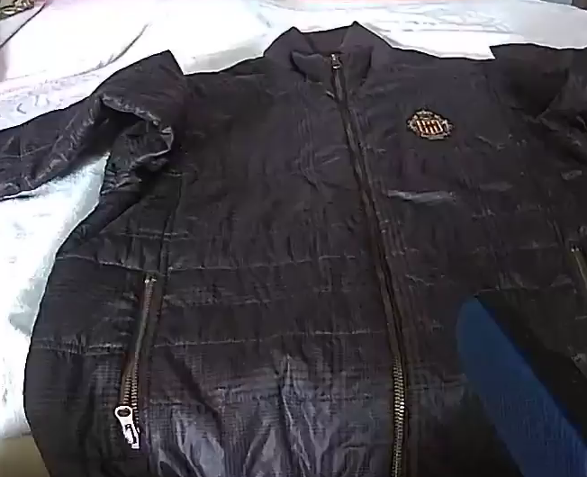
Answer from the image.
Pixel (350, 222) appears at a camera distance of 0.452 m.
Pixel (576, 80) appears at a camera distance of 0.482 m.
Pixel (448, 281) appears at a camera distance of 0.399 m.
